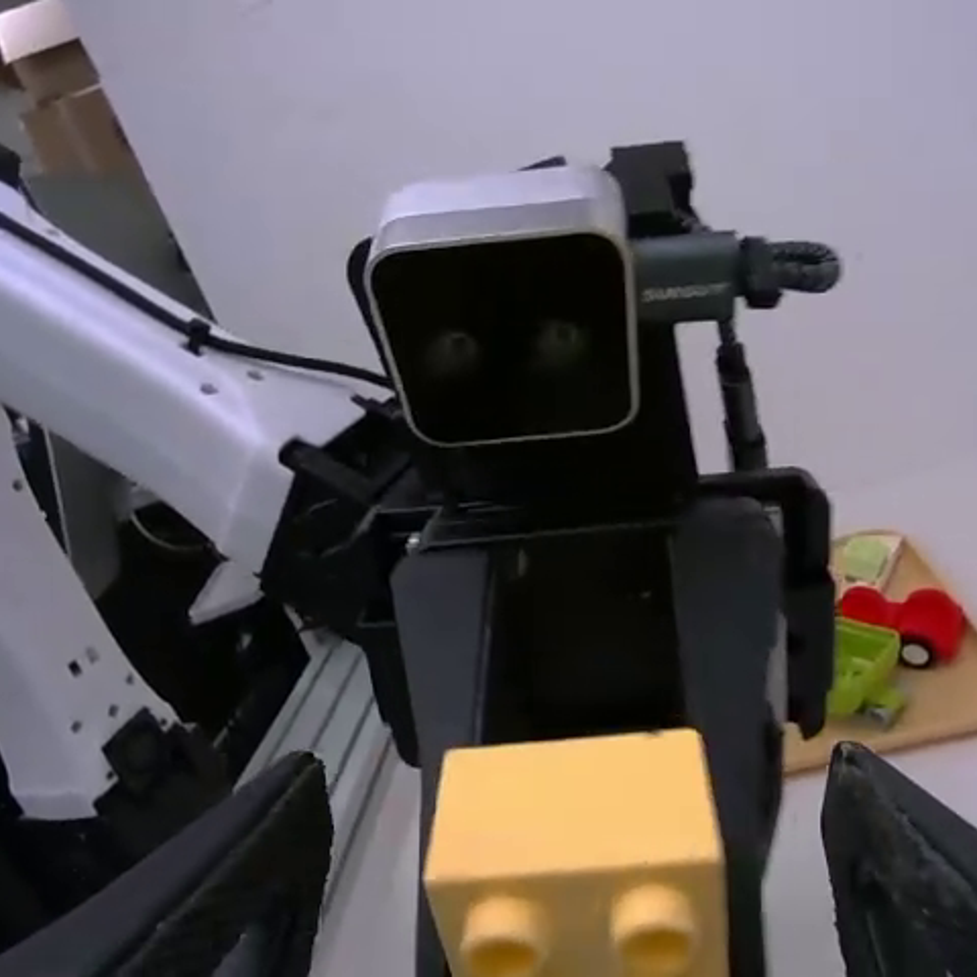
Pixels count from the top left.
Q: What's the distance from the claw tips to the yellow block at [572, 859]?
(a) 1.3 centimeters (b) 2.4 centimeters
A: a
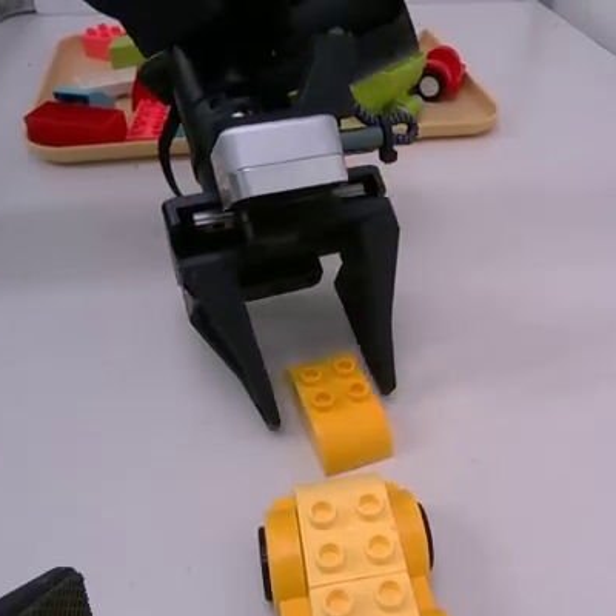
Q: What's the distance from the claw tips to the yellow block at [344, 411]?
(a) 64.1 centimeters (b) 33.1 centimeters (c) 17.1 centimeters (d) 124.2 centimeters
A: c
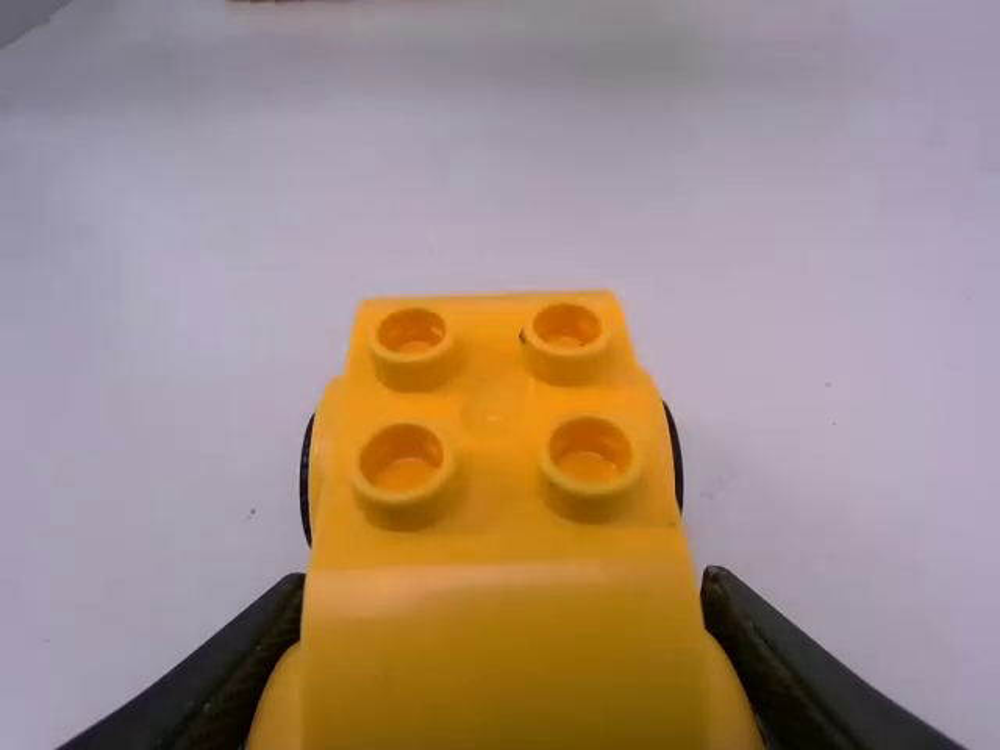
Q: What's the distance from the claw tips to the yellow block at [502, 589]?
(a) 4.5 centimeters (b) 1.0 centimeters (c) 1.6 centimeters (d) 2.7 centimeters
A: a
